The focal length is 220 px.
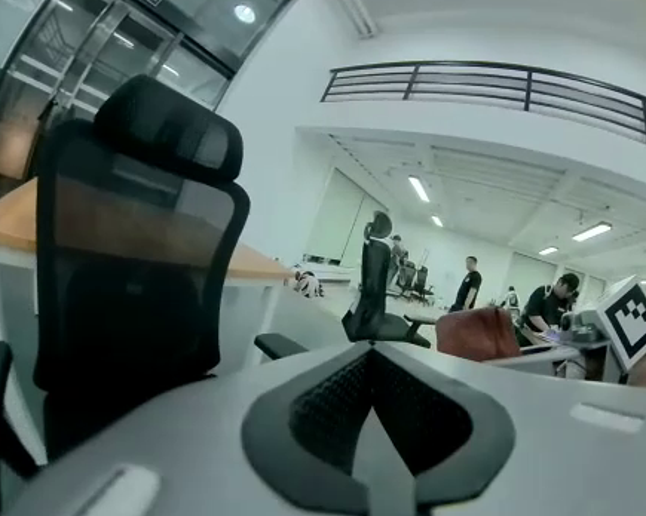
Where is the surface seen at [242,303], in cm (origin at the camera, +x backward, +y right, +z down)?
(-263.7, -93.7, 53.0)

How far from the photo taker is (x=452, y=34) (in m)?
2.099

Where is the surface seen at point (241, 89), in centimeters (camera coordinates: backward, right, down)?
(-250.6, -118.0, -216.6)

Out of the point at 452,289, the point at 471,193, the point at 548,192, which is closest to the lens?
the point at 548,192

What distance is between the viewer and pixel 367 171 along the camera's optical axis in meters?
4.915

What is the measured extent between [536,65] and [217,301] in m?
3.934

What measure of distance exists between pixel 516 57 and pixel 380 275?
3.477 metres

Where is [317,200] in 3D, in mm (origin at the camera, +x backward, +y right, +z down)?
(-4301, -134, -1104)

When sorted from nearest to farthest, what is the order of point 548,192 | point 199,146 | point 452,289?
point 199,146 → point 548,192 → point 452,289

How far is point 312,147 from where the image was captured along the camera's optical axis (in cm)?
371.3

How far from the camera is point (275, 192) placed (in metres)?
3.532

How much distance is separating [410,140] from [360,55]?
2333 mm

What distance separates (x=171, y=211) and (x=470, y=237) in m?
7.207

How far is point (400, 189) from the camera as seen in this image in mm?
5284

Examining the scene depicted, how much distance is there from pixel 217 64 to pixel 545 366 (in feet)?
12.487

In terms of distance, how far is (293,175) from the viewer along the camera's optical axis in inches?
143.95

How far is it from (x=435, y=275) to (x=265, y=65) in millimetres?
6766

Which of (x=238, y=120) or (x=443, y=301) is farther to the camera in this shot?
(x=443, y=301)

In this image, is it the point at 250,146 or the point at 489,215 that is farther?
the point at 489,215

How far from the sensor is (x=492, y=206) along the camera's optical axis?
138.15 inches

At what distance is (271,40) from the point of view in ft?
7.803

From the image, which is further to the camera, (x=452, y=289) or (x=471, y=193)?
(x=452, y=289)

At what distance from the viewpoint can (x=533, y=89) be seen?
1412 millimetres
